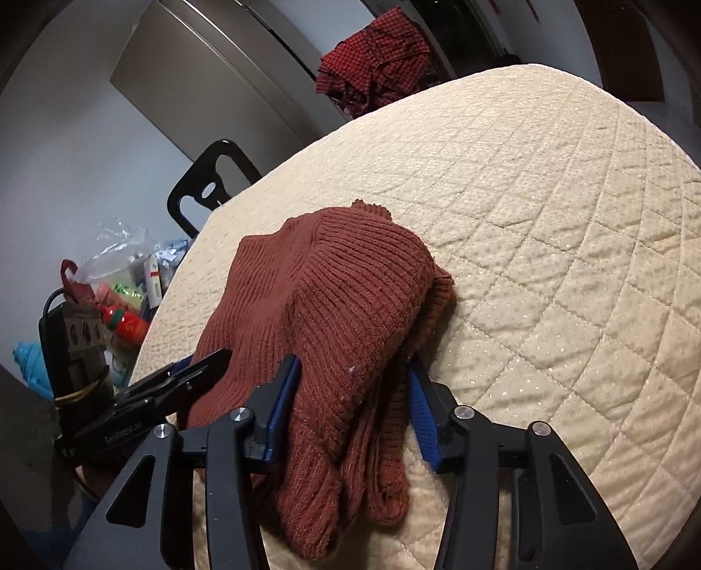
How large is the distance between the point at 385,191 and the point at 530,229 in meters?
0.131

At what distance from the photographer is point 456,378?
0.102 metres

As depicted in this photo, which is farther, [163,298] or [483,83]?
[163,298]

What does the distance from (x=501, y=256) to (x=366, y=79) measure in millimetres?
935

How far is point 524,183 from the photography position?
0.133m

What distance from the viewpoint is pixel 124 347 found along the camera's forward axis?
504 mm

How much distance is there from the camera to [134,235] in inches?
19.49

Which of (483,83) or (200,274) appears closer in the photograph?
(483,83)

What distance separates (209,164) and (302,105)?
0.455 metres

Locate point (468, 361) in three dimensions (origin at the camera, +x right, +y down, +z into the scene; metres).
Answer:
(0.051, 0.028, 0.104)

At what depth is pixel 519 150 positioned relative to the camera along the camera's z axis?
0.489ft

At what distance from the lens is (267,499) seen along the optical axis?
0.070 m

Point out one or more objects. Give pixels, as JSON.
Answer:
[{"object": "clear bag", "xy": [131, 263]}]

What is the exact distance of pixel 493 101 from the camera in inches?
8.03

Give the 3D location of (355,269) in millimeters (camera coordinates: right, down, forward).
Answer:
(3, -11, 119)

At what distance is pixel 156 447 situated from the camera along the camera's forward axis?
0.053 m

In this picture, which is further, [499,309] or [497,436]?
[499,309]

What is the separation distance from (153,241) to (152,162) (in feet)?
2.201
